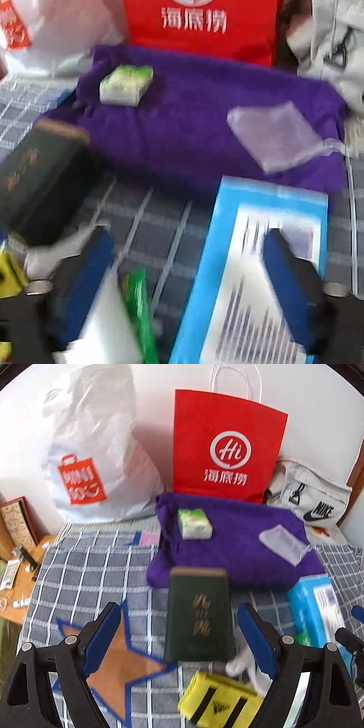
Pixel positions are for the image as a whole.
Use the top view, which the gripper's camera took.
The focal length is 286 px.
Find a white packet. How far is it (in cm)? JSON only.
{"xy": [111, 344], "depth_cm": 14.9}
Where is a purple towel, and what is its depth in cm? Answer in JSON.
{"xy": [204, 116], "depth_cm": 34.9}
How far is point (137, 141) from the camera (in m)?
0.32
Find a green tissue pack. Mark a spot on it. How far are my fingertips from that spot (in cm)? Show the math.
Where the fingertips would meet: at (188, 237), depth ~ 12.9 cm
Green tissue pack: at (127, 84), depth ~ 34.5 cm
Ahead = object depth - fingertip depth = 34.5 - 12.9 = 21.6 cm
Right of the fingertips ~ -7.5 cm
Down from the fingertips ~ -13.0 cm
Straight-line distance = sqrt(ahead**2 + right**2 + down**2) = sqrt(21.6**2 + (-7.5)**2 + (-13.0)**2) = 26.3 cm
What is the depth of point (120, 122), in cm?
34.6
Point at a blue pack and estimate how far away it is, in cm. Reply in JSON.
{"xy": [255, 289], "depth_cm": 16.3}
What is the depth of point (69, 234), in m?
0.26
